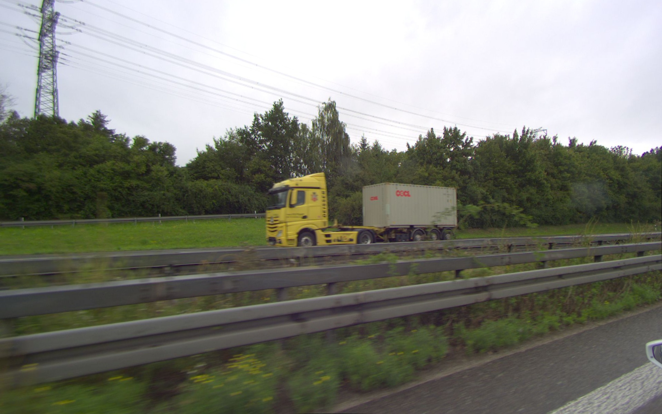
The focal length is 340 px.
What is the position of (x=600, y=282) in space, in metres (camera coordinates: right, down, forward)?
(4.74, 1.24, 6.03)

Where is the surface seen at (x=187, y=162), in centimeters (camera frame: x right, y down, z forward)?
(-1988, -614, 4610)

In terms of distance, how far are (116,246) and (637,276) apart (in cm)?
2136

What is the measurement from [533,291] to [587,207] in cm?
6293

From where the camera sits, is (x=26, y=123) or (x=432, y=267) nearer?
(x=432, y=267)

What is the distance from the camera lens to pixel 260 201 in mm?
45593

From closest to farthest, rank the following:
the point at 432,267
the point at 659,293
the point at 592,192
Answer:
the point at 432,267
the point at 659,293
the point at 592,192

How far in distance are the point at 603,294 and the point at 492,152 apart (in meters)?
42.9

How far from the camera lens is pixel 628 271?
6529 mm

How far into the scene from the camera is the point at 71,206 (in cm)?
3379

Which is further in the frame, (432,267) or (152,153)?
(152,153)

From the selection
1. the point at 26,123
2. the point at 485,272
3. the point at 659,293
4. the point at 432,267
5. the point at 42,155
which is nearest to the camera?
the point at 432,267

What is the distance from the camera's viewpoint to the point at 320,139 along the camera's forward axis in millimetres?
60881

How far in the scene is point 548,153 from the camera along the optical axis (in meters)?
55.6

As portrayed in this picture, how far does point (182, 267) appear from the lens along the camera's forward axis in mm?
5232

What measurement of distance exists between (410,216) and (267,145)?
37591 mm

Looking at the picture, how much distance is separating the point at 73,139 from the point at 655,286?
4473cm

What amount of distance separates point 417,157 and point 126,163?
112 ft

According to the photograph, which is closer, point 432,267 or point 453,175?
point 432,267

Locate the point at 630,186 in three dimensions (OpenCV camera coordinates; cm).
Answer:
(5353, -401, 6110)

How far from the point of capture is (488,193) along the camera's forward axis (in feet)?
137

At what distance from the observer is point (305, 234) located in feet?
57.3

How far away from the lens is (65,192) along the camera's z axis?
32781 mm
